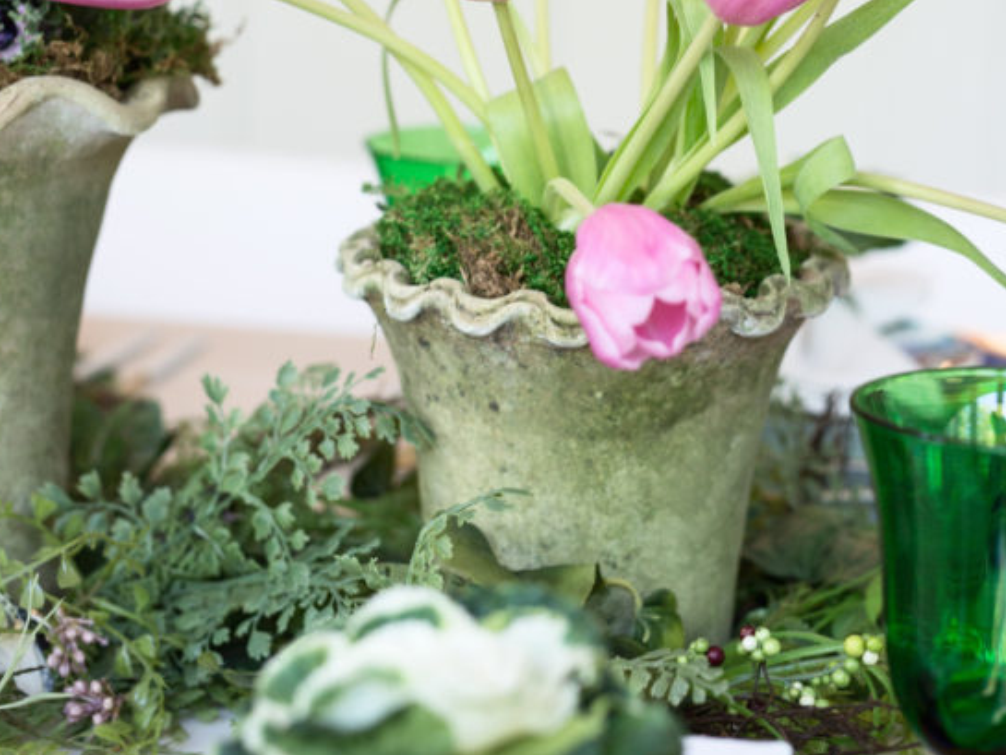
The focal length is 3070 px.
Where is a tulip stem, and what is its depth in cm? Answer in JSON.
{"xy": [355, 24], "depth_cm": 98.9}
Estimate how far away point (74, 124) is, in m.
0.984
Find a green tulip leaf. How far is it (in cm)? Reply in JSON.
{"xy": [909, 229], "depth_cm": 96.8}
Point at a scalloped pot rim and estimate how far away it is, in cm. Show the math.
Pixel: (550, 314)
Edge pixels: (346, 288), (840, 292)
Apparent size = sqrt((840 - 346)^2 + (292 - 288)^2) = 494 px
True size ≈ 15.5 cm
Depth = focal length * true size / apparent size = 3070 * 15.5 / 494 = 96.3 cm
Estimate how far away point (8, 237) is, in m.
1.000
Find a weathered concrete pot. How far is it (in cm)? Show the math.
Pixel: (593, 427)
Edge pixels: (344, 283), (748, 479)
Apparent size = sqrt((748 - 344)^2 + (479 - 283)^2) = 449 px
True size ≈ 14.3 cm
Depth = focal length * true size / apparent size = 3070 * 14.3 / 449 = 97.8 cm
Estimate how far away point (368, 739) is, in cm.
74.2
